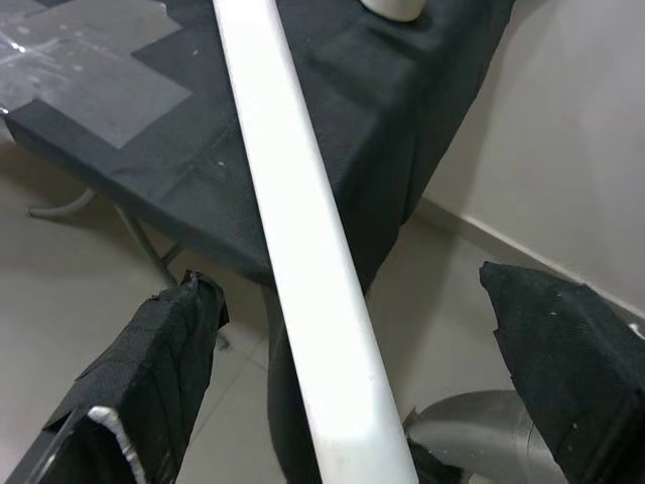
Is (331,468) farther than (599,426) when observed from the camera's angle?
Yes

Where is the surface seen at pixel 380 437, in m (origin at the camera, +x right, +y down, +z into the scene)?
(0.014, 0.060, 0.126)

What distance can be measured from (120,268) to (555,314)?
0.933m

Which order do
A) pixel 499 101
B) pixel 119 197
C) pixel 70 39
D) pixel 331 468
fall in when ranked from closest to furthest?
pixel 331 468
pixel 119 197
pixel 70 39
pixel 499 101

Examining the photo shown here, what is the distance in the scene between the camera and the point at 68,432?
0.056m

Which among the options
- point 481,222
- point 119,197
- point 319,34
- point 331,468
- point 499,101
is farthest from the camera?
point 481,222

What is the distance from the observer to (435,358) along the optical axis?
2.949 feet

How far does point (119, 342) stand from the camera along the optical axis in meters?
0.072

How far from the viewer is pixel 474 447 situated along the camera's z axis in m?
0.421

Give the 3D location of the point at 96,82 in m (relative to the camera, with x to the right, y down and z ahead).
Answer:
(-0.124, -0.083, 0.211)

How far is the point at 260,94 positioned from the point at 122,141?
2.85 inches

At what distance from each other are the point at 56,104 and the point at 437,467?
20.05 inches

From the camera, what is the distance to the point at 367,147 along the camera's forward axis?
220mm

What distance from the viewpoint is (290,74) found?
0.179 meters

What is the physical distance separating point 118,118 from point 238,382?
0.701m

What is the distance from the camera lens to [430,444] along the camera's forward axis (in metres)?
0.483

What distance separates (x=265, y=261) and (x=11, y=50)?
0.181 metres

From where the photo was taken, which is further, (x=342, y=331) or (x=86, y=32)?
(x=86, y=32)

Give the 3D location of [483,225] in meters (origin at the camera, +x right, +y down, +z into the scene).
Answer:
(0.401, -0.043, 1.111)

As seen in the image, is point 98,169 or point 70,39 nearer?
point 98,169

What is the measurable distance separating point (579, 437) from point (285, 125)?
0.462 ft

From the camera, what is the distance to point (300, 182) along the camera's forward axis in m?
0.159

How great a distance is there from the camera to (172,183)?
0.183 metres
